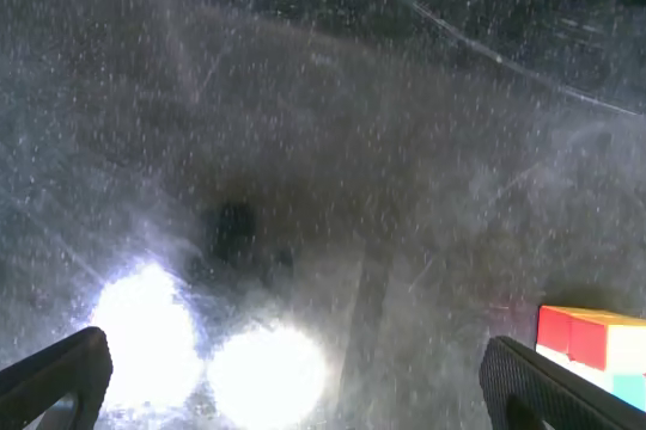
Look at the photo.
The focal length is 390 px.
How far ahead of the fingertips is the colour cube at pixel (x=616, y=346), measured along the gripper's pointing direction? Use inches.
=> 3.1
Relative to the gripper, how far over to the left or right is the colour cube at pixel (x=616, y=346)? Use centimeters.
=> 16.9 right
